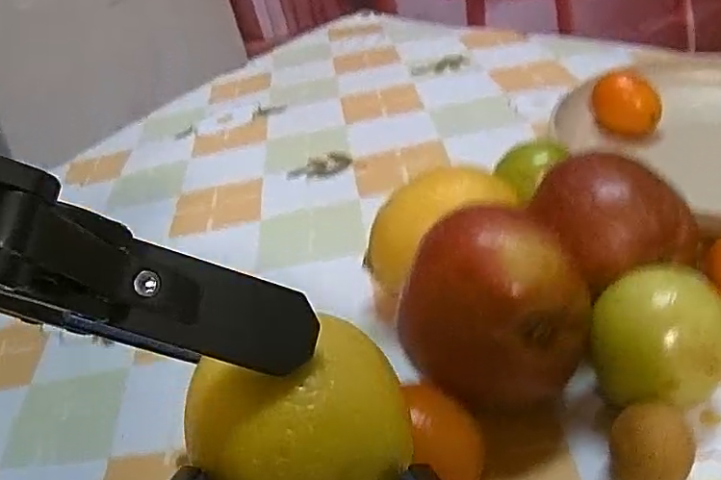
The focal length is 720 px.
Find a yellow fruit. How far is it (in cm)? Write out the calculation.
Position in the image: (447, 183)
Edges: (366, 265), (489, 172)
Size in pixels = sqrt((489 - 366)**2 + (265 - 172)**2) = 154 px
Real size ~ 6.1 cm
Distance from the camera = focal length * real size / size in pixels = 720 * 6.1 / 154 = 28.5 cm
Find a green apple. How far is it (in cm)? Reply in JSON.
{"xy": [661, 330], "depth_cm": 19.3}
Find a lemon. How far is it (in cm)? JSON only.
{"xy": [302, 456], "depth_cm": 13.8}
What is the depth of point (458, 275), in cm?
20.4
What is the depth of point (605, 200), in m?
0.23
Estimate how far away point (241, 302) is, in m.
0.14
